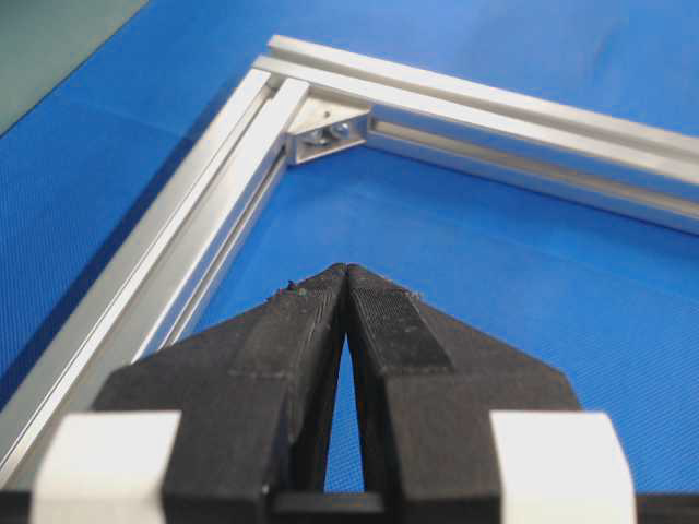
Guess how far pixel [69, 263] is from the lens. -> I'd say 0.270 m.
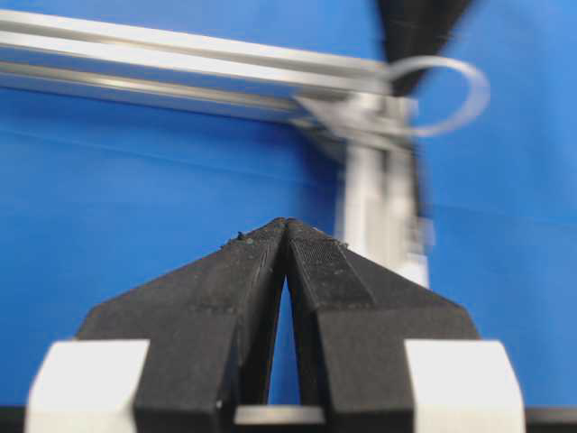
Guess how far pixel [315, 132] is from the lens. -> I'd say 0.300 m.
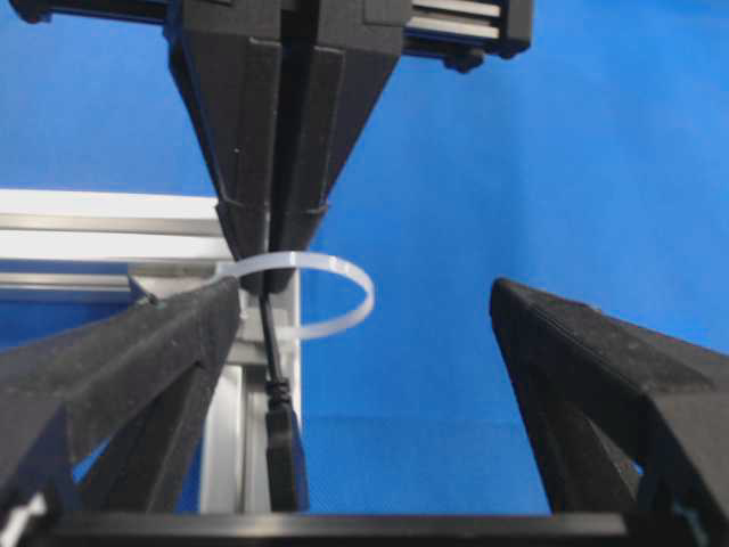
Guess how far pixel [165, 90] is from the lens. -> I'd say 0.328 m.
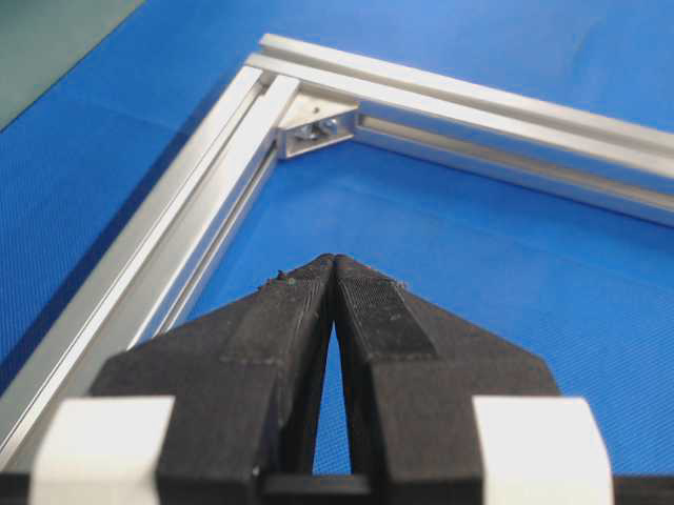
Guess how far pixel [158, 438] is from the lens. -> I'd say 0.064 m.
